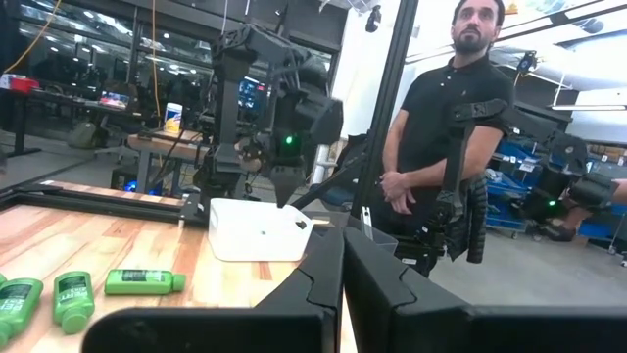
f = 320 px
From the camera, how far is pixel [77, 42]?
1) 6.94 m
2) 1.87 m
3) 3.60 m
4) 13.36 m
3)
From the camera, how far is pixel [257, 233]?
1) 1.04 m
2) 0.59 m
2)
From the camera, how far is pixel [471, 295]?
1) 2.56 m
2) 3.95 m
1)
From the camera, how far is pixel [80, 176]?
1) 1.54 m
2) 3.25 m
2)
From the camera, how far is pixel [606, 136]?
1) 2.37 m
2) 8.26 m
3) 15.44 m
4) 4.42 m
4)
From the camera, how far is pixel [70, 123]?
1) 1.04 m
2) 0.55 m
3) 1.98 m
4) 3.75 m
4)
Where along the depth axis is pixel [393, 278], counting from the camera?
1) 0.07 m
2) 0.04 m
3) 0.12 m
1)
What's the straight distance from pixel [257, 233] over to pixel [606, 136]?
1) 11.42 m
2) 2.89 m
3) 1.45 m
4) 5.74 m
4)
